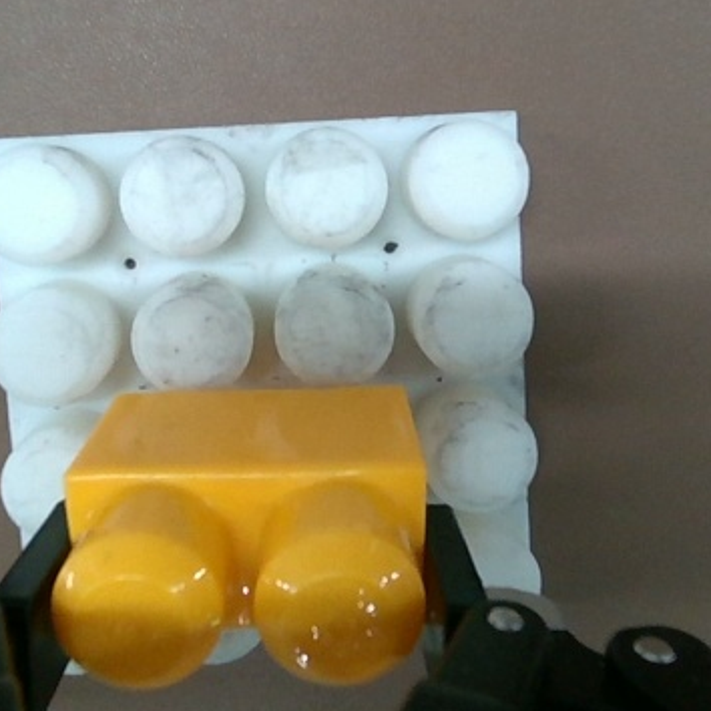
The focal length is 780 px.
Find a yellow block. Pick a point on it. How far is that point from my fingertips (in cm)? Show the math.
Where the fingertips would meet: at (254, 540), depth ≈ 16.4 cm
Yellow block: at (268, 509), depth ≈ 13.4 cm
Ahead = object depth - fingertip depth = 13.4 - 16.4 = -3.0 cm
Right of the fingertips ≈ 0.4 cm
Down from the fingertips ≈ -1.7 cm
Total distance = sqrt(ahead^2 + right^2 + down^2) = sqrt((-3.0)^2 + 0.4^2 + (-1.7)^2) = 3.5 cm
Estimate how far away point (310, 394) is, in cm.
16.3
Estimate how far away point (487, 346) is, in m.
0.18
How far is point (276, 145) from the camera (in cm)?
18.7
